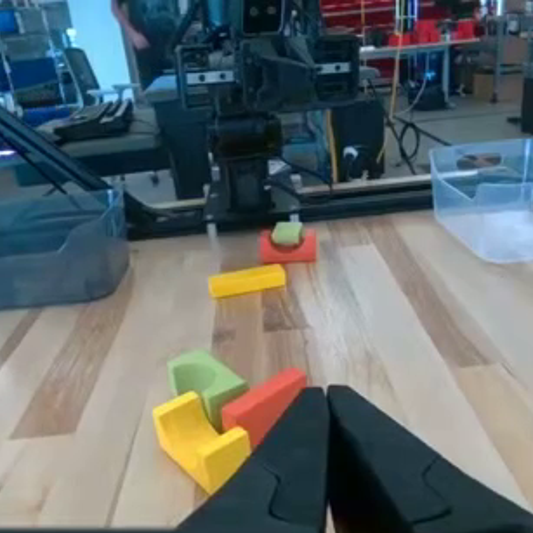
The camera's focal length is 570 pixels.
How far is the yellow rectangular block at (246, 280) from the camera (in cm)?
56.2
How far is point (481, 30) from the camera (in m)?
4.635
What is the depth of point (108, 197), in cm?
66.0
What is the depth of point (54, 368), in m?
0.462
